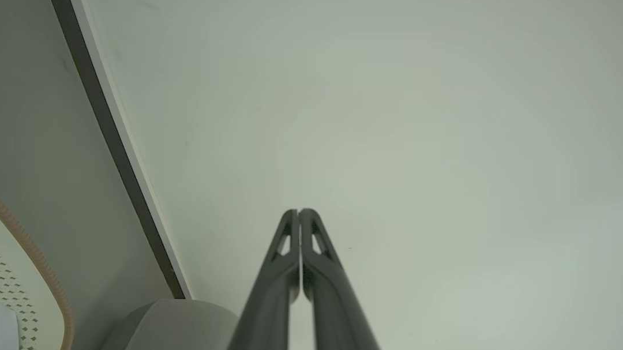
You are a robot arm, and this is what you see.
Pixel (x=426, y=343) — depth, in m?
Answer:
1.04
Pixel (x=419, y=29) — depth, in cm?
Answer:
56
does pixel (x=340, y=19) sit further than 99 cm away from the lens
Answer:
no
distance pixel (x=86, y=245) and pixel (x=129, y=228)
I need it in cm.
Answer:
15
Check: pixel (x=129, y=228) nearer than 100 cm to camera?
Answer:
yes
